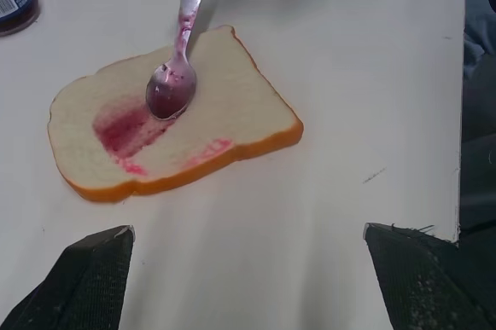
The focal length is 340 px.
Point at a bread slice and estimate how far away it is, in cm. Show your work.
Position in the image: (115, 153)
Edge pixels: (54, 157), (267, 82)
Size in the image = √((267 − 54)² + (157 − 82)²) = 226 px
True size ≈ 13.2 cm
Depth = focal length × true size / size in the image = 340 × 13.2 / 226 = 19.9 cm
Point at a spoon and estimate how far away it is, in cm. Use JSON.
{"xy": [172, 83], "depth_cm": 19.1}
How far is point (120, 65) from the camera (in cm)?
22.6
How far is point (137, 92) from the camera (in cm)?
21.1
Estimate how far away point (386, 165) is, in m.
0.181
